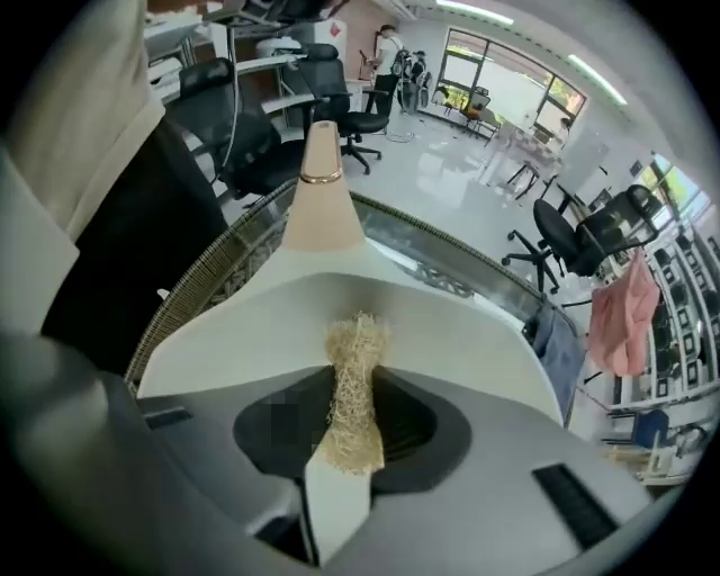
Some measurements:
Which one is more distant from the lens: point (468, 174) or point (505, 224)?
point (468, 174)
Would you say point (484, 226) lies more than 3ft from where the camera is? True or false?
true
Which object lies further away from the lens, point (444, 189) or point (263, 254)?
point (444, 189)
closer to camera: point (468, 145) or point (440, 151)?
point (440, 151)
